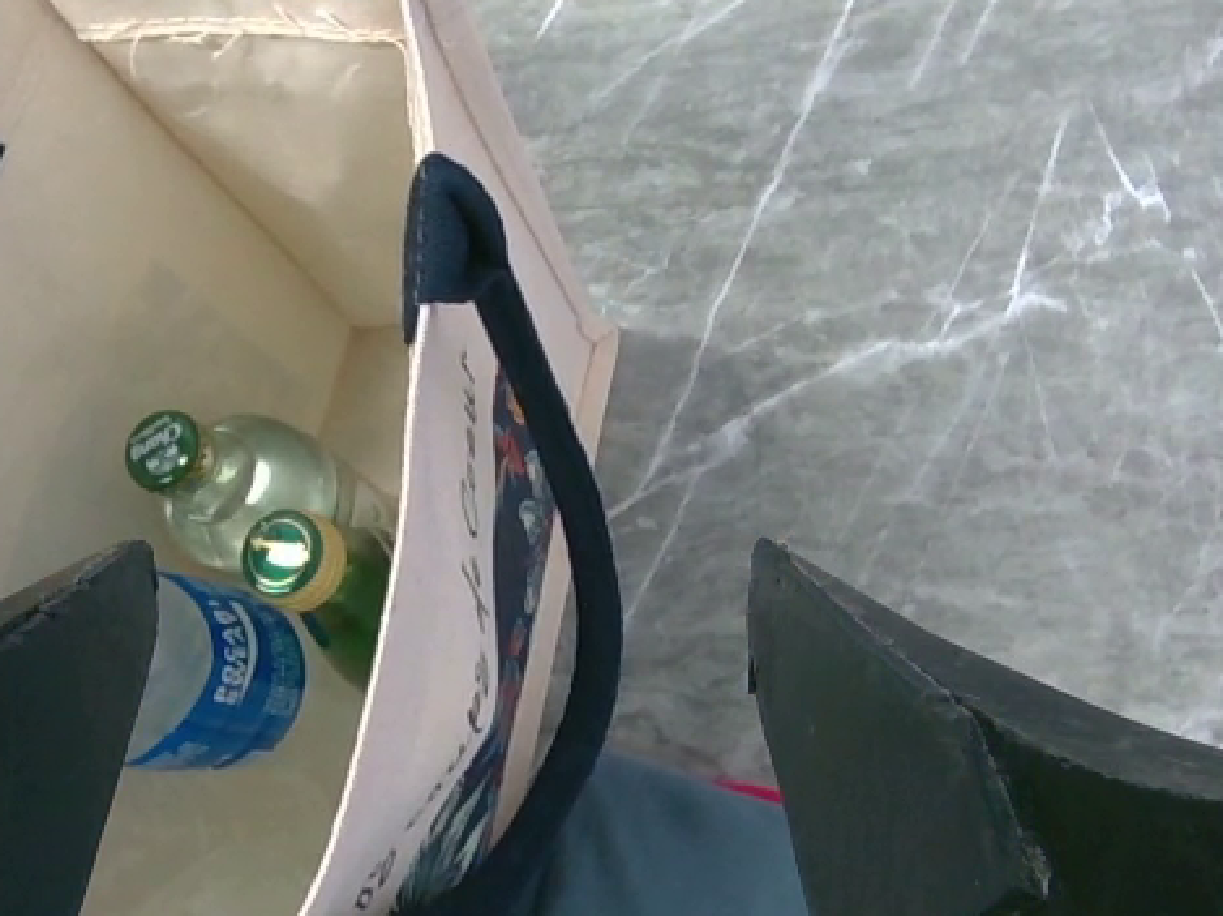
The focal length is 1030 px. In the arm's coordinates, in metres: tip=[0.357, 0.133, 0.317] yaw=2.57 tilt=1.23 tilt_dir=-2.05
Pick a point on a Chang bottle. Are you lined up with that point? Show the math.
Chang bottle: pixel (220, 473)
Spot straight below the gripper: (665, 724)
Gap right in the picture: about -0.128 m
Gap up in the picture: about 0.073 m
Picture right, in the arm's axes = (cos(yaw), sin(yaw)) = (cos(2.57), sin(2.57)) = (-0.841, 0.541)
Picture up, in the arm's axes = (-sin(yaw), cos(yaw)) = (-0.541, -0.841)
Move = gap right * picture right + gap up * picture up = -0.128 * (-0.841, 0.541) + 0.073 * (-0.541, -0.841) = (0.068, -0.131) m
Goal = tip + move = (0.357, 0.133) + (0.068, -0.131) = (0.425, 0.002) m
Distance to move = sqrt(0.068^2 + (-0.131)^2) = 0.148 m
Lined up (within 0.02 m)? 0.148 >= 0.02, so no
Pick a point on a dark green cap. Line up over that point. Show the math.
Dark green cap: pixel (162, 447)
Spot straight below the gripper: (665, 724)
Gap right in the picture: about -0.138 m
Gap up in the picture: about 0.076 m
Picture right, in the arm's axes = (cos(yaw), sin(yaw)) = (cos(2.57), sin(2.57)) = (-0.841, 0.541)
Picture up, in the arm's axes = (-sin(yaw), cos(yaw)) = (-0.541, -0.841)
Move = gap right * picture right + gap up * picture up = -0.138 * (-0.841, 0.541) + 0.076 * (-0.541, -0.841) = (0.075, -0.139) m
Goal = tip + move = (0.357, 0.133) + (0.075, -0.139) = (0.432, -0.006) m
Distance to move = sqrt(0.075^2 + (-0.139)^2) = 0.158 m
Lined up before the move (within 0.02 m)? 0.158 >= 0.02, so no
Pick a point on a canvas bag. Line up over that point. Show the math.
Canvas bag: pixel (134, 210)
Spot straight below the gripper: (665, 724)
Gap right in the picture: about -0.157 m
Gap up in the picture: about 0.165 m
Picture right, in the arm's axes = (cos(yaw), sin(yaw)) = (cos(2.57), sin(2.57)) = (-0.841, 0.541)
Picture up, in the arm's axes = (-sin(yaw), cos(yaw)) = (-0.541, -0.841)
Move = gap right * picture right + gap up * picture up = -0.157 * (-0.841, 0.541) + 0.165 * (-0.541, -0.841) = (0.043, -0.224) m
Goal = tip + move = (0.357, 0.133) + (0.043, -0.224) = (0.400, -0.091) m
Distance to move = sqrt(0.043^2 + (-0.224)^2) = 0.228 m
Lined up before the move (within 0.02 m)? 0.228 >= 0.02, so no
